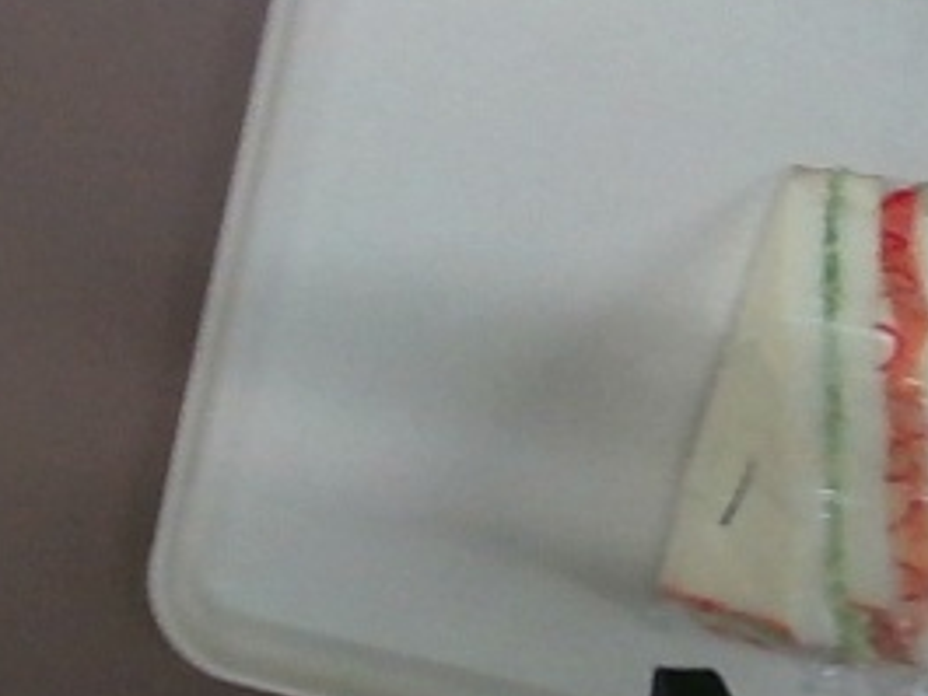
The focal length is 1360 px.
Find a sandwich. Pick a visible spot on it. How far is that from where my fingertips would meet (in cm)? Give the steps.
Where the fingertips would meet: pixel (262, 683), depth ~ 16.3 cm
Sandwich: pixel (828, 428), depth ~ 36.7 cm
Forward = object depth - fingertip depth = 36.7 - 16.3 = 20.4 cm
Right of the fingertips ~ 13.8 cm
Down from the fingertips ~ -0.4 cm
Total distance = sqrt(forward**2 + right**2 + down**2) = sqrt(20.4**2 + 13.8**2 + (-0.4)**2) = 24.6 cm
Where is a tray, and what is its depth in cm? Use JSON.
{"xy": [460, 302], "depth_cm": 41.6}
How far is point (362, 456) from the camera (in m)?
0.426
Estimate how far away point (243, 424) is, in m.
0.427
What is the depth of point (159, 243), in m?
0.421
